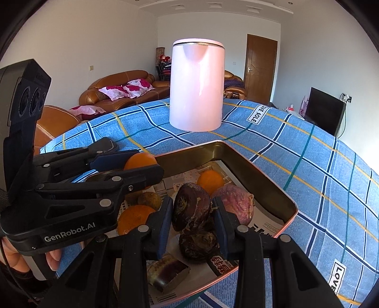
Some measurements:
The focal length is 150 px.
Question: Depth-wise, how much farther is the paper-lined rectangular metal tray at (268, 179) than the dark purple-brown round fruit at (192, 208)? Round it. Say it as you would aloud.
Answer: Two inches

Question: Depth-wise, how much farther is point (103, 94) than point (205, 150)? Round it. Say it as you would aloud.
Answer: Sixty-three inches

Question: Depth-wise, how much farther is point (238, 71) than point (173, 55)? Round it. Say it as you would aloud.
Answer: One hundred twenty-one inches

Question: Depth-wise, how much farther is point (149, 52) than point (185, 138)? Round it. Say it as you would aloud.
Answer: One hundred seven inches

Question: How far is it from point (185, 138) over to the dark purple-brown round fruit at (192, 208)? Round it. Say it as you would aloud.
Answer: Nine inches

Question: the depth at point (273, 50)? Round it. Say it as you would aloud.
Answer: One hundred four inches

